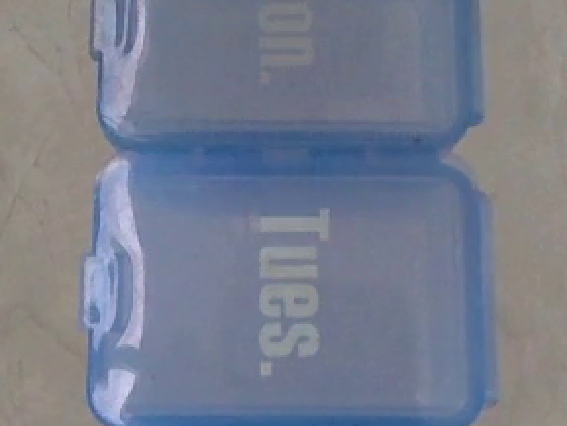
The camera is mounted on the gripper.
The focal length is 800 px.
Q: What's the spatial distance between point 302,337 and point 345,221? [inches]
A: 0.5 in
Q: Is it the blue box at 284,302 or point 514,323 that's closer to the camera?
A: The blue box at 284,302
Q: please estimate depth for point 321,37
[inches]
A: 3.3 in
